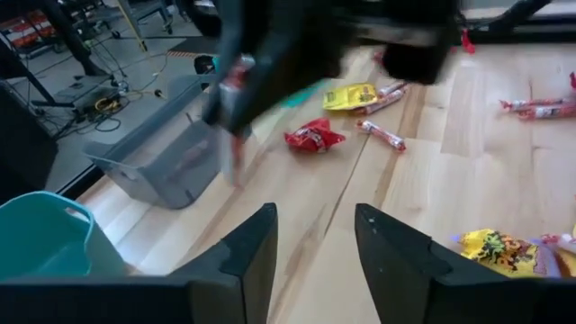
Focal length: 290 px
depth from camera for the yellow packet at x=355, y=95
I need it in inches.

Around 17.4 in.

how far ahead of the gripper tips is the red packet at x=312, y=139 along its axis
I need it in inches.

That'd be 10.4 in.

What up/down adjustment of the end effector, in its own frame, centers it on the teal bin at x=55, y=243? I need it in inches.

The gripper's vertical error to the teal bin at x=55, y=243, expressed in its own frame, is 5.7 in down.

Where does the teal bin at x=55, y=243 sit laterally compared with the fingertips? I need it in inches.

Roughly 11.1 in to the left for the teal bin at x=55, y=243.

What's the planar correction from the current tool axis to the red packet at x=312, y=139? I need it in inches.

In the tool frame, pointing the fingers straight at the red packet at x=312, y=139 calls for a shift of 0.7 in to the right and 1.6 in down.

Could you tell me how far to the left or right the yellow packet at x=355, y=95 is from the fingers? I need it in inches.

3.4 in to the right, roughly.

